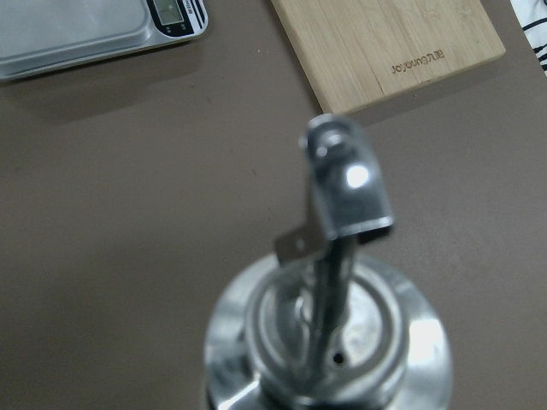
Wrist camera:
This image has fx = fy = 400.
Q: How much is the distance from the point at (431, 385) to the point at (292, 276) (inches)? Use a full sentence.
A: Taking depth into account, the point at (431, 385) and the point at (292, 276) are 3.5 inches apart.
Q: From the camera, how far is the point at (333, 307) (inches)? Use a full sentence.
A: The z-distance from the camera to the point at (333, 307) is 6.1 inches.
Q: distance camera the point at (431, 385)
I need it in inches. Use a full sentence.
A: The camera depth at the point at (431, 385) is 7.3 inches.
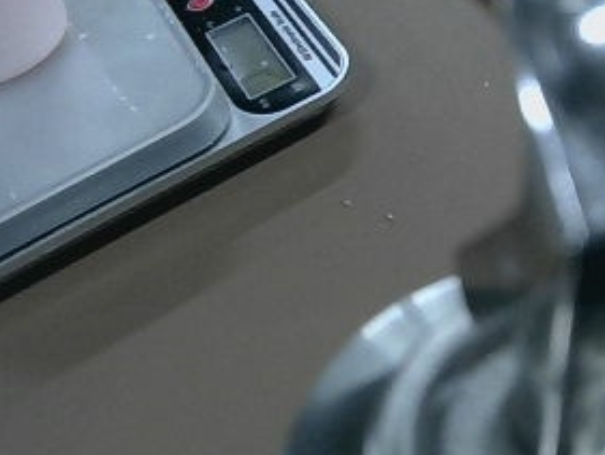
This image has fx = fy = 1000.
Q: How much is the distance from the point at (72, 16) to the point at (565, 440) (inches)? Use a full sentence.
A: Taking depth into account, the point at (72, 16) and the point at (565, 440) are 14.5 inches apart.
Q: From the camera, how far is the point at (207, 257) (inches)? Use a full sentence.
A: The z-distance from the camera to the point at (207, 257) is 15.4 inches.
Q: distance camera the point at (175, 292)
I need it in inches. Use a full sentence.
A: The camera depth at the point at (175, 292) is 15.2 inches.
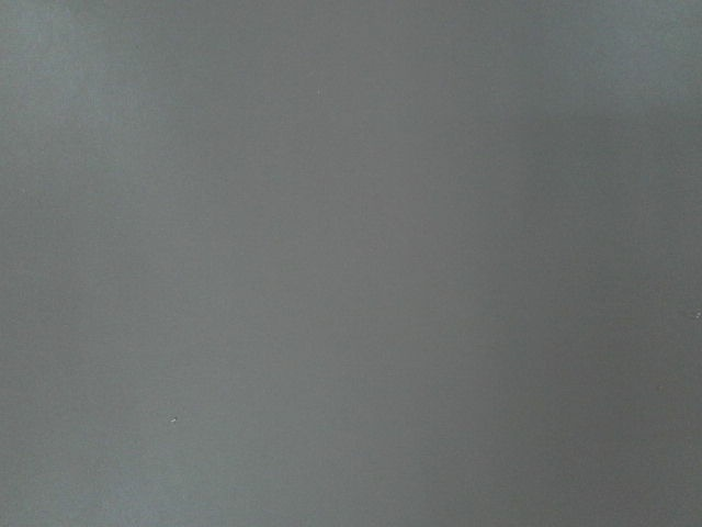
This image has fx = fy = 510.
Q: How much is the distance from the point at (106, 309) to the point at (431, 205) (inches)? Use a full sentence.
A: Taking depth into account, the point at (106, 309) and the point at (431, 205) are 9.9 inches apart.
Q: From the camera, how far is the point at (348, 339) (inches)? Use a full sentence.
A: The z-distance from the camera to the point at (348, 339) is 14.7 inches.
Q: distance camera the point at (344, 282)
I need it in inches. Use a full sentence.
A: The camera depth at the point at (344, 282) is 14.7 inches.
